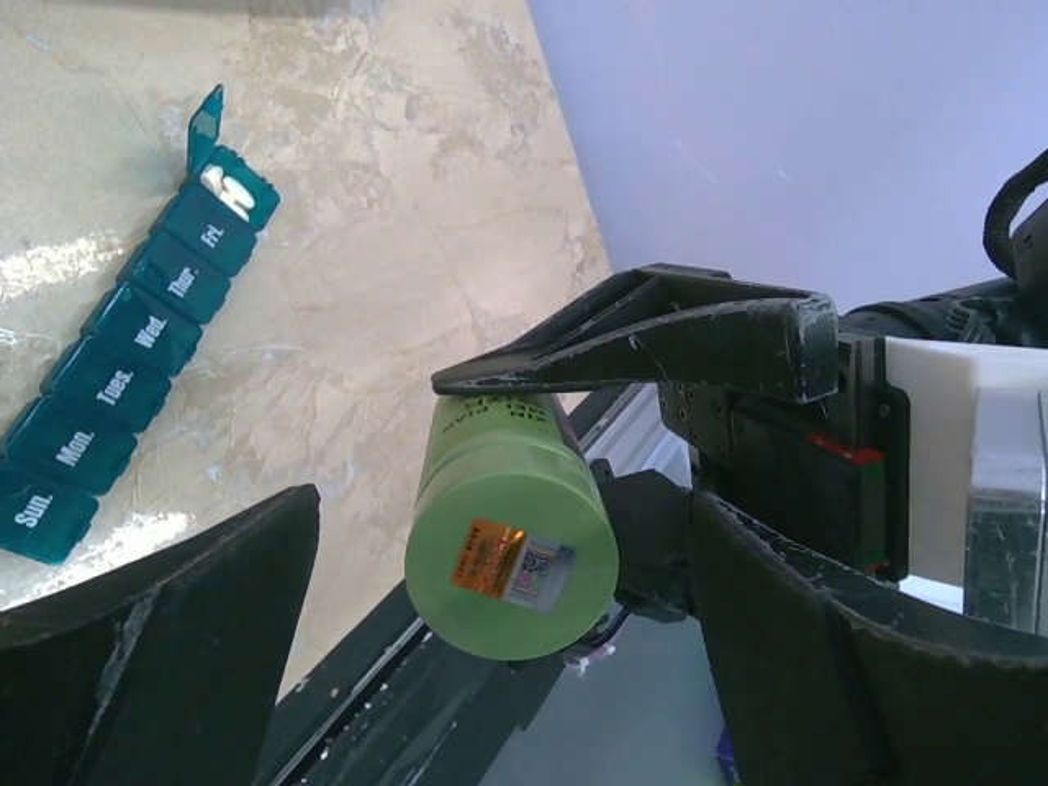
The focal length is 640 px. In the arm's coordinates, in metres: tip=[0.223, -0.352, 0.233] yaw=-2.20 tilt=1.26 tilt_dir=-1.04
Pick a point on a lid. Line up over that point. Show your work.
Lid: pixel (205, 123)
Spot straight below the gripper: (499, 503)
Offset right in the image ≈ -0.011 m
Offset up in the image ≈ 0.169 m
Image right, in the arm's axes = (cos(yaw), sin(yaw)) = (cos(-2.20), sin(-2.20)) = (-0.589, -0.808)
Image up, in the arm's axes = (-sin(yaw), cos(yaw)) = (0.808, -0.589)
Move = offset right × image right + offset up × image up = -0.011 × (-0.589, -0.808) + 0.169 × (0.808, -0.589) = (0.143, -0.091) m
New position = tip + move = (0.223, -0.352) + (0.143, -0.091) = (0.366, -0.443) m
Distance to move = √(0.143² + (-0.091)²) = 0.169 m
Lined up to begin with (within 0.02 m)? 0.169 ≥ 0.02, so no
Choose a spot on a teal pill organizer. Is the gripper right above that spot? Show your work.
Teal pill organizer: pixel (103, 383)
Spot straight below the gripper: (499, 503)
Offset right in the image ≈ -0.025 m
Offset up in the image ≈ 0.053 m
Image right, in the arm's axes = (cos(yaw), sin(yaw)) = (cos(-2.20), sin(-2.20)) = (-0.589, -0.808)
Image up, in the arm's axes = (-sin(yaw), cos(yaw)) = (0.808, -0.589)
Move = offset right × image right + offset up × image up = -0.025 × (-0.589, -0.808) + 0.053 × (0.808, -0.589) = (0.058, -0.011) m
New position = tip + move = (0.223, -0.352) + (0.058, -0.011) = (0.281, -0.363) m
Distance to move = √(0.058² + (-0.011)²) = 0.059 m
Lined up (within 0.02 m)? 0.059 ≥ 0.02, so no
